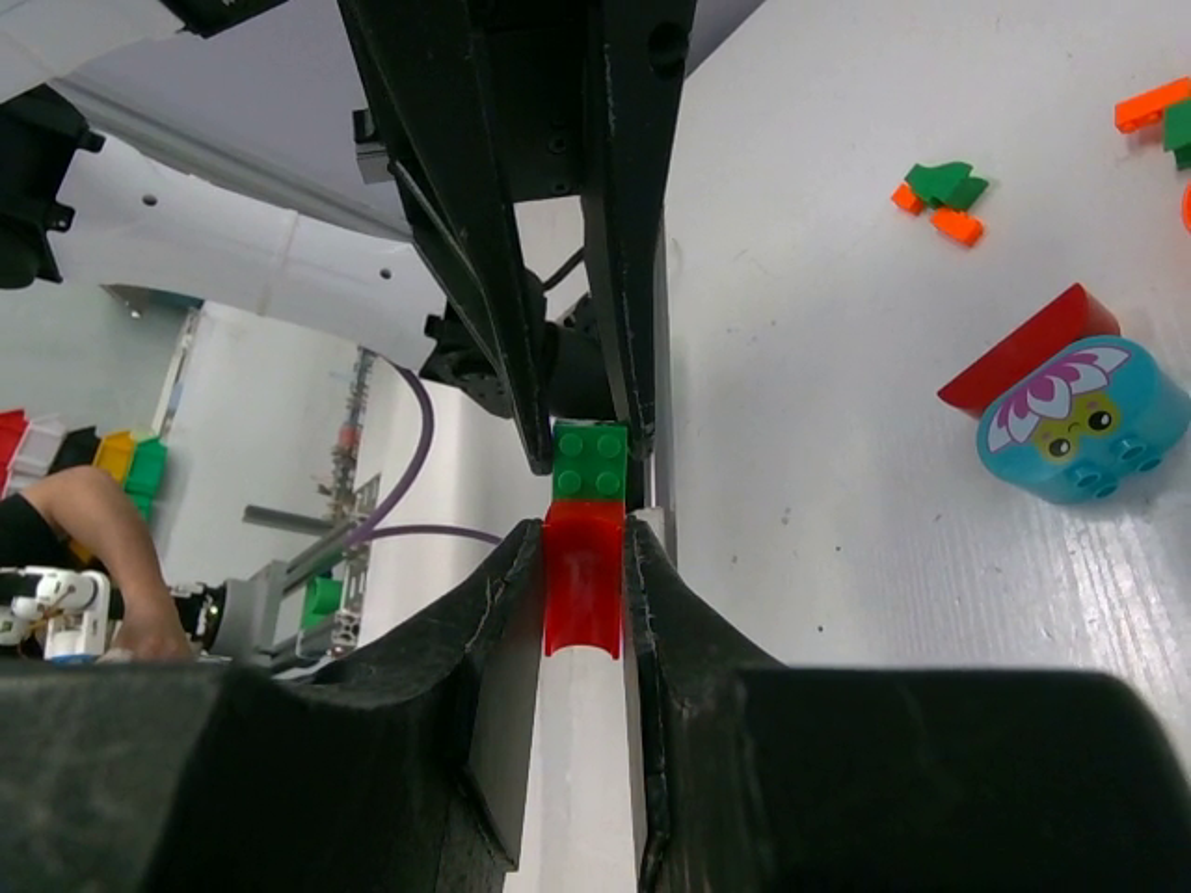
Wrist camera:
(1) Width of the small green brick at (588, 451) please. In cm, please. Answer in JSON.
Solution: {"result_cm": 1.5}
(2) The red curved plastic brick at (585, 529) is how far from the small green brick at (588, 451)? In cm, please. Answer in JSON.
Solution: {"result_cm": 1.7}
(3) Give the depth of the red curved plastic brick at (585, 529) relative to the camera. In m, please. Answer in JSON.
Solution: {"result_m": 0.144}
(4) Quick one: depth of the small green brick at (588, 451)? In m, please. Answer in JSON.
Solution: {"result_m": 0.152}
